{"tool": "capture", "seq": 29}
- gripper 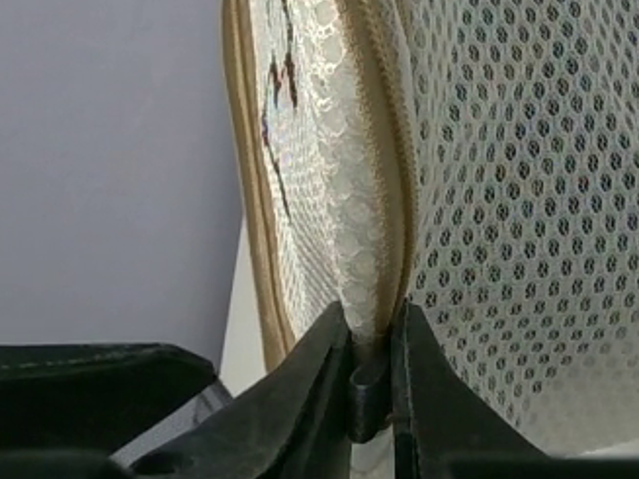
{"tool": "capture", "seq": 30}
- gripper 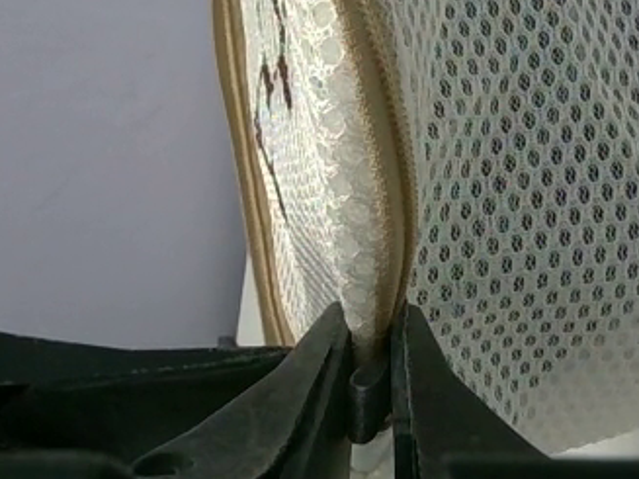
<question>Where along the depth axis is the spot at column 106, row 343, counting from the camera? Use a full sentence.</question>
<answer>The camera is separated from the spot at column 106, row 343 by 737 millimeters.</answer>
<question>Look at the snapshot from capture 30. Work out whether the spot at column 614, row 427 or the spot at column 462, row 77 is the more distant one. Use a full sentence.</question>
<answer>Looking at the spot at column 614, row 427 and the spot at column 462, row 77, the one further back is the spot at column 614, row 427.</answer>
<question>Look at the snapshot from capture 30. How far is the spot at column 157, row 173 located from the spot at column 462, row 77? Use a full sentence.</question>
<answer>The segment joining the spot at column 157, row 173 and the spot at column 462, row 77 has a length of 601 millimeters.</answer>
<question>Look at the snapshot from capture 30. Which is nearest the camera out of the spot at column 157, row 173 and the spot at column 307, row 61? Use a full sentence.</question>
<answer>Of the spot at column 157, row 173 and the spot at column 307, row 61, the shallower in depth is the spot at column 307, row 61.</answer>
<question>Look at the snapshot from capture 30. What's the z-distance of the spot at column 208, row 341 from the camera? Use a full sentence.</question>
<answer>From the lens, the spot at column 208, row 341 is about 772 millimeters away.</answer>
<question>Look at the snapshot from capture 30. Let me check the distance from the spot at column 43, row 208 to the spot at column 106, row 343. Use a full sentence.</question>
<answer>The direct distance between the spot at column 43, row 208 and the spot at column 106, row 343 works out to 139 millimeters.</answer>
